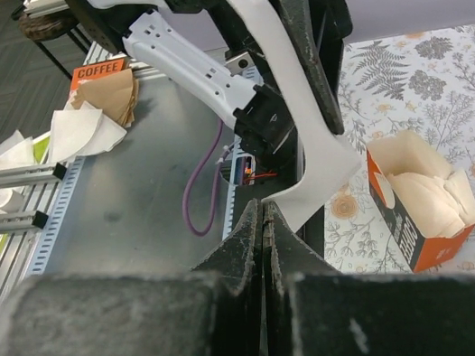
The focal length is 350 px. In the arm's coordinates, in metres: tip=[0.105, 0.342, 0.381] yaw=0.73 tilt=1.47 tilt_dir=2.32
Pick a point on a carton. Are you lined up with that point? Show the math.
Carton: pixel (402, 153)
Where the gripper would land if lowered vertically: (337, 334)
Error right in the picture ≈ 0.113 m
Error up in the picture ≈ 0.193 m
Picture right, in the arm's axes = (cos(yaw), sin(yaw)) = (cos(0.73), sin(0.73)) = (0.745, 0.667)
Picture up, in the arm's axes = (-sin(yaw), cos(yaw)) = (-0.667, 0.745)
Move = error right × picture right + error up × picture up = 0.113 × (0.745, 0.667) + 0.193 × (-0.667, 0.745) = (-0.045, 0.219) m
New position = tip + move = (0.105, 0.342) + (-0.045, 0.219) = (0.060, 0.561) m
Length of the move = √((-0.045)² + 0.219²) = 0.224 m
Lined up (within 0.02 m)? 0.224 ≥ 0.02, so no
